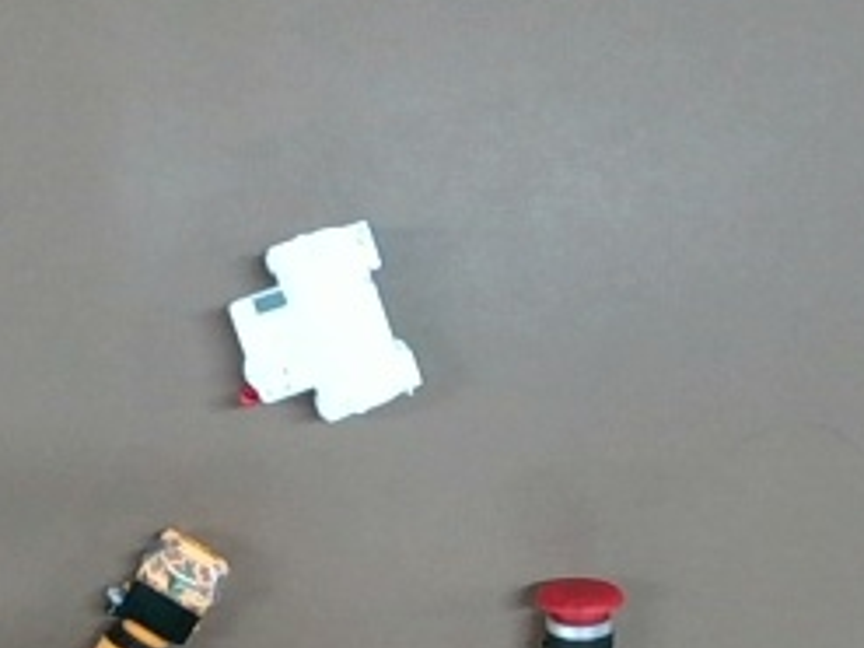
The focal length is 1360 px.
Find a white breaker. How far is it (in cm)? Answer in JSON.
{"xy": [327, 324], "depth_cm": 56.4}
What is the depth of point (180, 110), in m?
0.59
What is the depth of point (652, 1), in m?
0.61
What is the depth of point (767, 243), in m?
0.62
